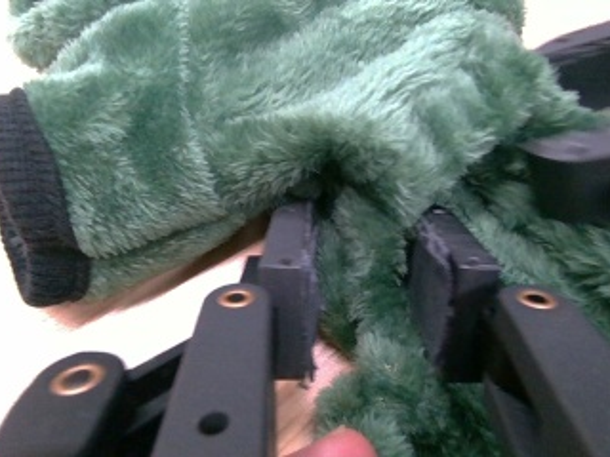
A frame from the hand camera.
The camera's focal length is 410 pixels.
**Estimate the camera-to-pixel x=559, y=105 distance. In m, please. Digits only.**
0.101

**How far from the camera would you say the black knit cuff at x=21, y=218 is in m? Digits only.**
0.095

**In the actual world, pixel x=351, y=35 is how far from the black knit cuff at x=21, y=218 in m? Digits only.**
0.091

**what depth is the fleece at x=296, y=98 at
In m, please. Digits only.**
0.105

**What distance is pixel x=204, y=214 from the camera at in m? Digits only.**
0.107

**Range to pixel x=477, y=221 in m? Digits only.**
0.107

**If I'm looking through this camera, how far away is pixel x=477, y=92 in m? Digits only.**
0.099

